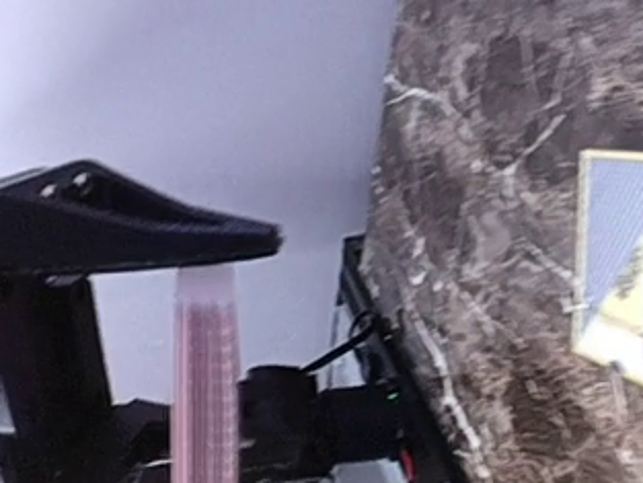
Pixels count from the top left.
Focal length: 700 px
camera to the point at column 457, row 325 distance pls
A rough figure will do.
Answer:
18 inches
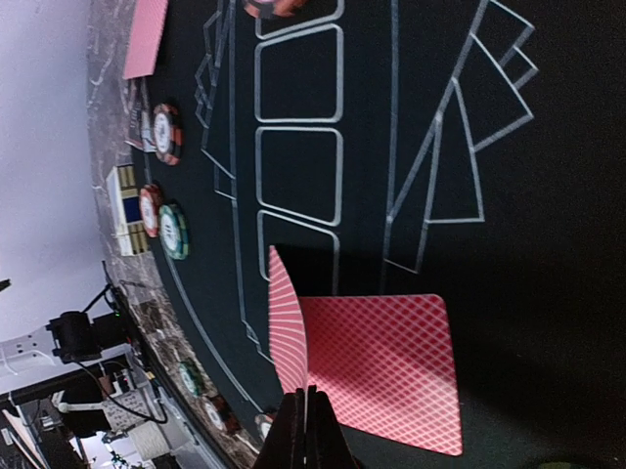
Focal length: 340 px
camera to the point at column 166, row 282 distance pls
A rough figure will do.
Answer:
11 inches
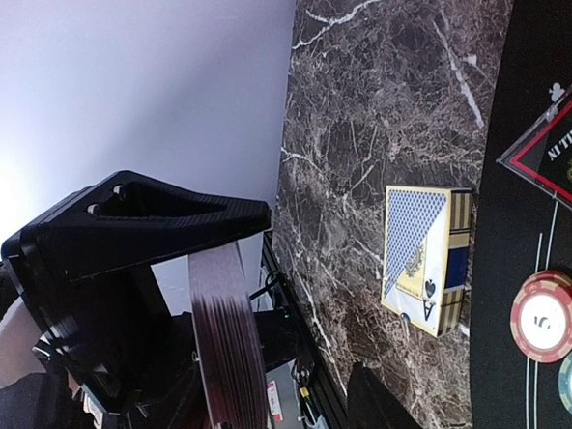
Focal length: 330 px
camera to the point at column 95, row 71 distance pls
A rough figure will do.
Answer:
17 inches
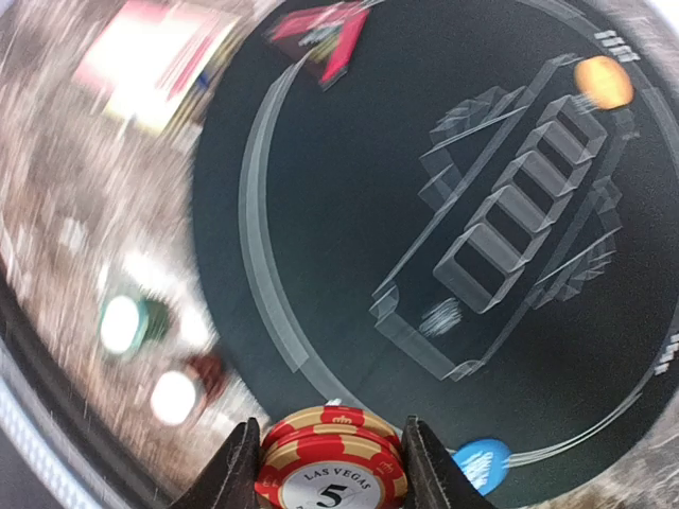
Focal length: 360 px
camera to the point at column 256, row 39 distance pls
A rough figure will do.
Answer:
10 inches
